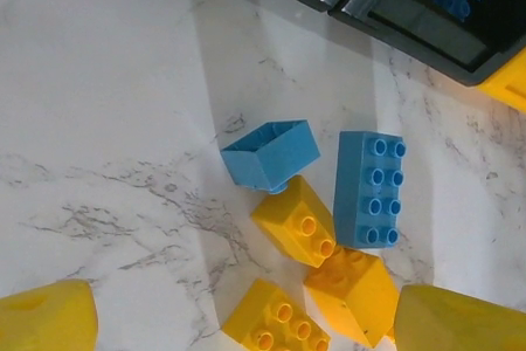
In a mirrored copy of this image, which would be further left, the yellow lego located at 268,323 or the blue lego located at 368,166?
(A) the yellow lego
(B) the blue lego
(B)
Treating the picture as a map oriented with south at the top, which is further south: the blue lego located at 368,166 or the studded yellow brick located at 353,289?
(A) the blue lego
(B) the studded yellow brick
(A)
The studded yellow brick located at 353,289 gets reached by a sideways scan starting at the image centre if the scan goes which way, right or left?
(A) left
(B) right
(B)
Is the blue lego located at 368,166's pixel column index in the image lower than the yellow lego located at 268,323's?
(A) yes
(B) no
(B)
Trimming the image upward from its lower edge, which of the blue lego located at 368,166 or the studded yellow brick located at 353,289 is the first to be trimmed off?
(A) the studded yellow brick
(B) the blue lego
(A)
